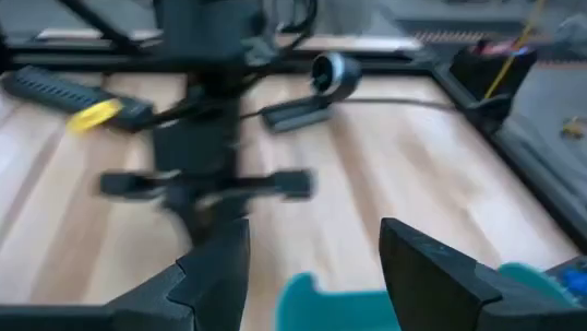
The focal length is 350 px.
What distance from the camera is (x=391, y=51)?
705mm

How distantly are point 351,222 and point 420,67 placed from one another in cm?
40.7

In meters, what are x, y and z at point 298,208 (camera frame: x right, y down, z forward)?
(0.005, 0.047, 0.389)

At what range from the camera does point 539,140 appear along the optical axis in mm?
2259

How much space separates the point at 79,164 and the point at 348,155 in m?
0.333

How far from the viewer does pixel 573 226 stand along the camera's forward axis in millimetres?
383

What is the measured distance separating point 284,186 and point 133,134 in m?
0.278

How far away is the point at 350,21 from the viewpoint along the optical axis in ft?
7.956

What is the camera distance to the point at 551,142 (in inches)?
88.94

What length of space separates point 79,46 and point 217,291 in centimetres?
67.8

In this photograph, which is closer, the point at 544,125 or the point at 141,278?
the point at 141,278

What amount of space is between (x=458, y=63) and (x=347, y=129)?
182.8cm

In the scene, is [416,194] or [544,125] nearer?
[416,194]

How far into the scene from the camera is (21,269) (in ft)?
0.984

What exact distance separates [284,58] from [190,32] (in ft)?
1.376

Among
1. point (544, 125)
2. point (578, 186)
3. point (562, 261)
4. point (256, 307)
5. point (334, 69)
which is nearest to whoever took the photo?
point (256, 307)

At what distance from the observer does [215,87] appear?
27.4 centimetres

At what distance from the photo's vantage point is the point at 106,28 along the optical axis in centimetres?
53.0

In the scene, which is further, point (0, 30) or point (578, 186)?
point (578, 186)

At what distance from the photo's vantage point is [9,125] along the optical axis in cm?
45.1

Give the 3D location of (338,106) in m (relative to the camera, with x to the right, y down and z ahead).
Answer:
(0.071, -0.092, 0.560)

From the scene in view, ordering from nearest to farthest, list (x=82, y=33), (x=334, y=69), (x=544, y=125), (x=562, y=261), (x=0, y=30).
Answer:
(x=562, y=261), (x=334, y=69), (x=0, y=30), (x=82, y=33), (x=544, y=125)

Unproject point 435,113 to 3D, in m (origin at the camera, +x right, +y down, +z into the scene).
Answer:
(0.226, -0.083, 0.570)
